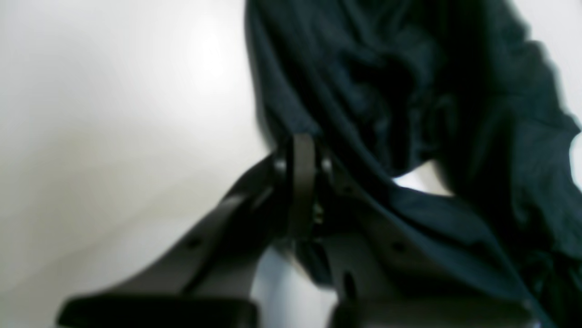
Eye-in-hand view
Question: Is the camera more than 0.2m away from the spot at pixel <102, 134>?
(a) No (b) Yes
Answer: (a) No

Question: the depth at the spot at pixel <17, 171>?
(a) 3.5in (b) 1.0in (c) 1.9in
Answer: (a) 3.5in

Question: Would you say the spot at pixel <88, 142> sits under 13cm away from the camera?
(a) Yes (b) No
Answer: (a) Yes

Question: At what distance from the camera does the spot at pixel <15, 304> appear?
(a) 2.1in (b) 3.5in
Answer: (b) 3.5in

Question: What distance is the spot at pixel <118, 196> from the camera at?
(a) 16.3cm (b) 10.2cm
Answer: (b) 10.2cm

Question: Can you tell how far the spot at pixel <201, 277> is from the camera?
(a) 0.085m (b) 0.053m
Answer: (b) 0.053m

